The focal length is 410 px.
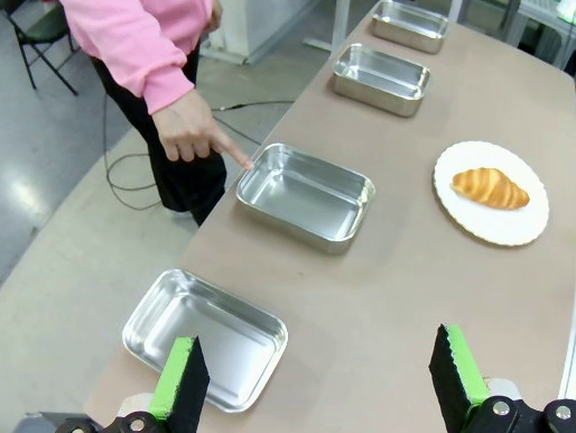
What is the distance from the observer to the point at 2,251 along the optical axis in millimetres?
1616

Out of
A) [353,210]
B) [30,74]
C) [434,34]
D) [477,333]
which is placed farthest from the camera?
[30,74]

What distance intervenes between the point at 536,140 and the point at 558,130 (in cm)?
9.8

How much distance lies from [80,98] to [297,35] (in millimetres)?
1419

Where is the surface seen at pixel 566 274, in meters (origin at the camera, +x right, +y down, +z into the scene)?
(0.469, 0.092, 0.568)

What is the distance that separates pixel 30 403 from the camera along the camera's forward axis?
1.255 m

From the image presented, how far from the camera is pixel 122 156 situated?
1.912m

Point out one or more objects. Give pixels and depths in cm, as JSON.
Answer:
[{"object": "bread", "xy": [490, 187], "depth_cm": 61.1}]

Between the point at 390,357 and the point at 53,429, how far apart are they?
86.9 cm

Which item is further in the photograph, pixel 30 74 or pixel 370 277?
pixel 30 74

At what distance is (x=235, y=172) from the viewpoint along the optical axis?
6.109ft

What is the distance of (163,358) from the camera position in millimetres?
477

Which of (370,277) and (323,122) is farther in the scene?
(323,122)

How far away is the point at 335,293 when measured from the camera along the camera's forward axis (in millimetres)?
554

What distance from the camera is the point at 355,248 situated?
59.5 cm

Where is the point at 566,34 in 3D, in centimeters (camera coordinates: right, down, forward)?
(112.4, -75.3, 125.5)

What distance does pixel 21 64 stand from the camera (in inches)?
96.24

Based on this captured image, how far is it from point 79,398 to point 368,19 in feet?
5.206
